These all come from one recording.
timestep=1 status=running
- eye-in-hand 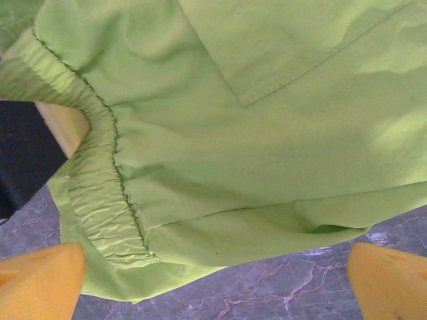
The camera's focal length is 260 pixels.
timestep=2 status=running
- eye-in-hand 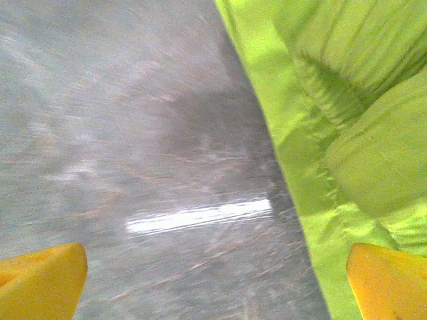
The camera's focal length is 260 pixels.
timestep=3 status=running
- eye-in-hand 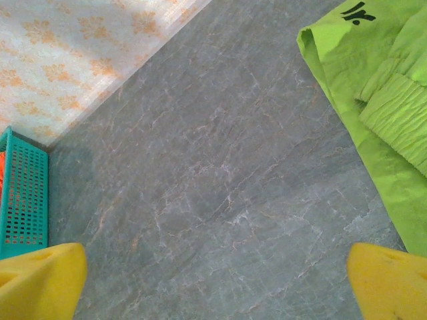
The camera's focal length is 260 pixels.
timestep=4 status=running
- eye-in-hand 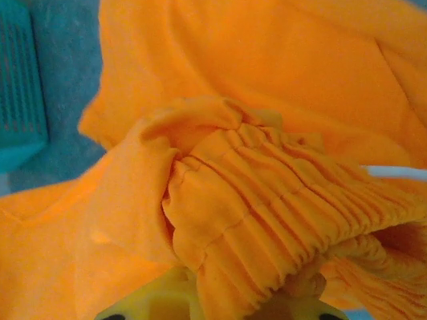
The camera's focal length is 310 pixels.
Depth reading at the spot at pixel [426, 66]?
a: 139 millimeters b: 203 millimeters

b

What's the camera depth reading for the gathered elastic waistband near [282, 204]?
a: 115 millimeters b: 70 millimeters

b

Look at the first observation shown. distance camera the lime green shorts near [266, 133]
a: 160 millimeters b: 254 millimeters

a

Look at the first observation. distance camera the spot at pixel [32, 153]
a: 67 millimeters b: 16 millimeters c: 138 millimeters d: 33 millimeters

c

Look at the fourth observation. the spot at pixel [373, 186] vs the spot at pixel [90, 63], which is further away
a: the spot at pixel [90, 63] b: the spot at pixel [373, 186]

a

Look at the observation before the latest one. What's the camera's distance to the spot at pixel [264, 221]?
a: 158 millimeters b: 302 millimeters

b

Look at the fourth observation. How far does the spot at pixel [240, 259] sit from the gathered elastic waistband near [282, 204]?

16 millimeters

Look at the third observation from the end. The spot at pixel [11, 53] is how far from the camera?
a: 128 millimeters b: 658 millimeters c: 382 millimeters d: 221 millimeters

a

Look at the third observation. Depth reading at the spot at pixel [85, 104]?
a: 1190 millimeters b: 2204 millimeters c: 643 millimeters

c

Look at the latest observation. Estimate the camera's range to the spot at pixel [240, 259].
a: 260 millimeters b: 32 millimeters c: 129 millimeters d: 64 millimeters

d

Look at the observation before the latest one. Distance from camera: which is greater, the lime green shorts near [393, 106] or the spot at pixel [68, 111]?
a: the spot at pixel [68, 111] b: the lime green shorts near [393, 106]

a

